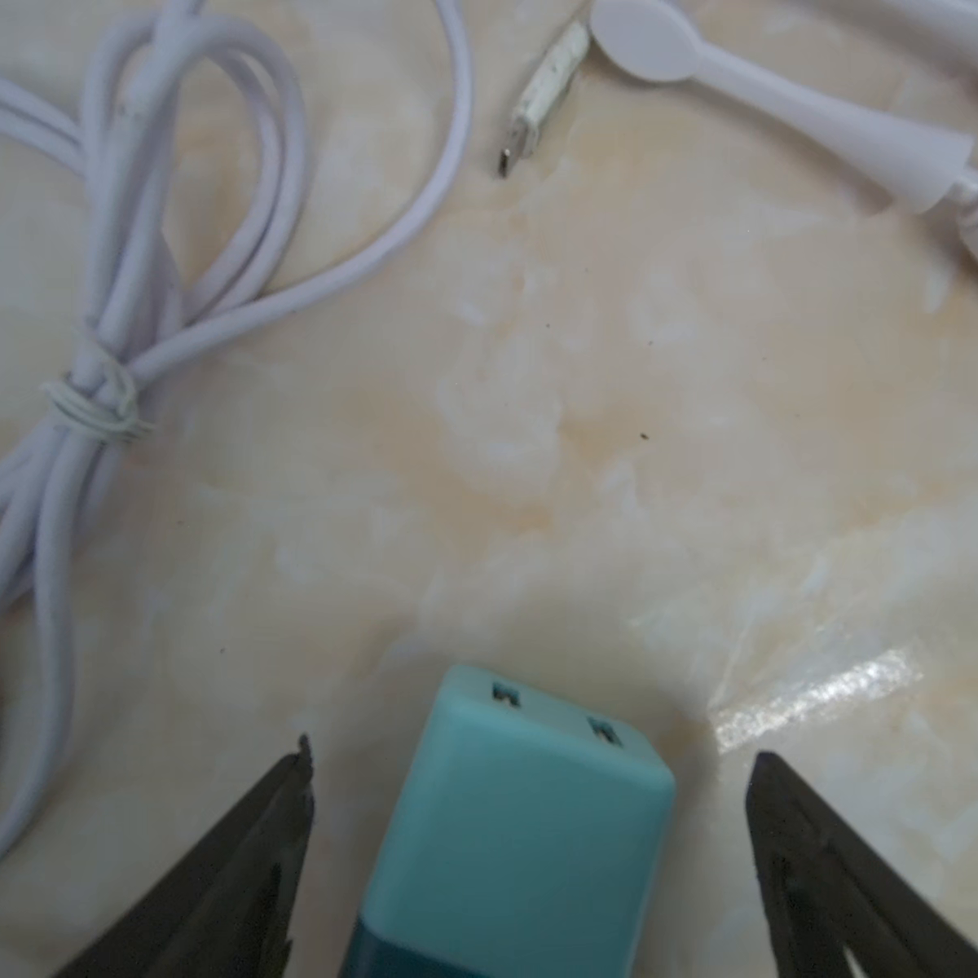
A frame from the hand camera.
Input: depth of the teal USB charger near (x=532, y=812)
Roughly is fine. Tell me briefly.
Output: Close to 0.08 m.
